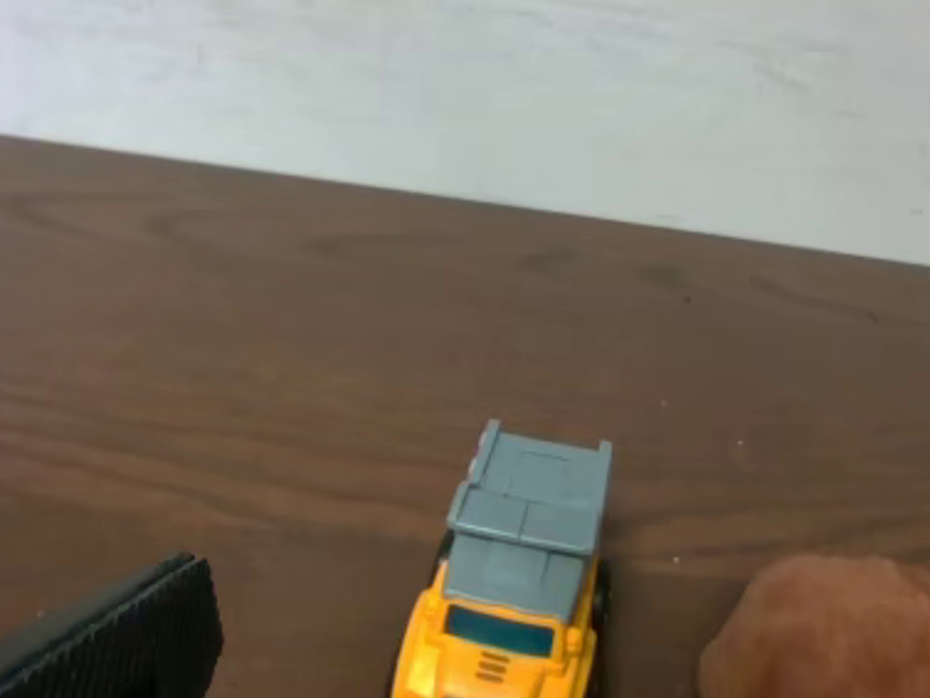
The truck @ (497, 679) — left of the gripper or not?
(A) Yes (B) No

(A)

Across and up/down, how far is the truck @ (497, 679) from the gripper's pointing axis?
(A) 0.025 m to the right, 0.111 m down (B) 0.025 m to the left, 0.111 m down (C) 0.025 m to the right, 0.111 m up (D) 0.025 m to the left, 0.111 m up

(B)

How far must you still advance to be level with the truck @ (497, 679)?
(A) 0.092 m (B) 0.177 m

(A)

